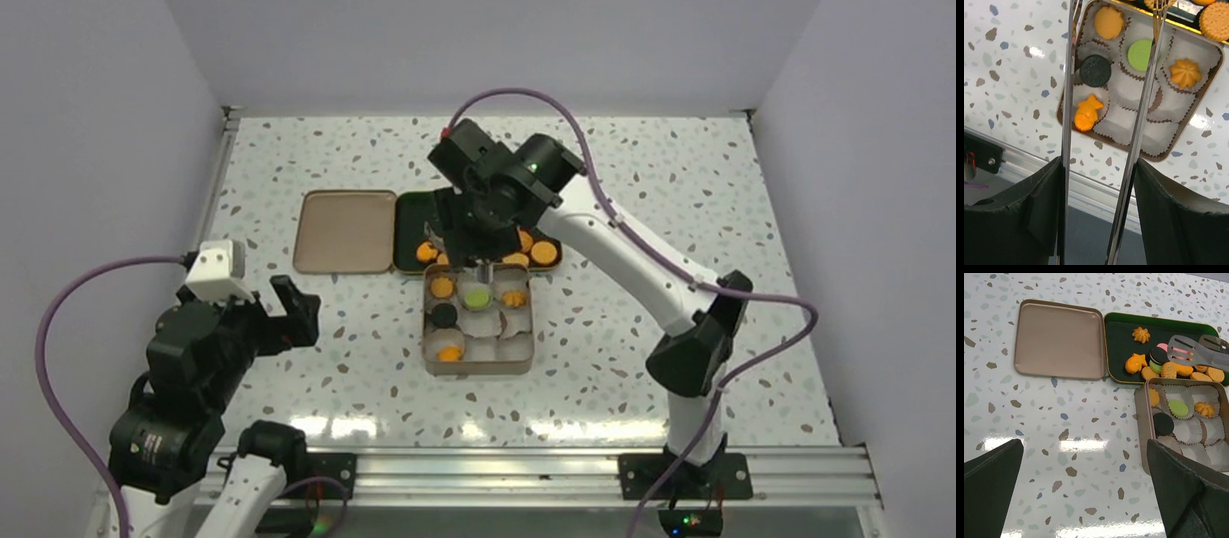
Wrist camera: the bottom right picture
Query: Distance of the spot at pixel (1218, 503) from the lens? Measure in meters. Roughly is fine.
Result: 0.06m
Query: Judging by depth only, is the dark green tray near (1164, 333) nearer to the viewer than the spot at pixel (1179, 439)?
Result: no
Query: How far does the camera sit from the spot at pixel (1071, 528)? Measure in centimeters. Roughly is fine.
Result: 35cm
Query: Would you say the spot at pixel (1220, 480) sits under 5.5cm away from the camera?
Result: no
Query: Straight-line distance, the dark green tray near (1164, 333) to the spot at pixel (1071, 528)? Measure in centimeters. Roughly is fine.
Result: 48cm
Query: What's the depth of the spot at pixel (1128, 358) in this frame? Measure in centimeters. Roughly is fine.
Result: 49cm
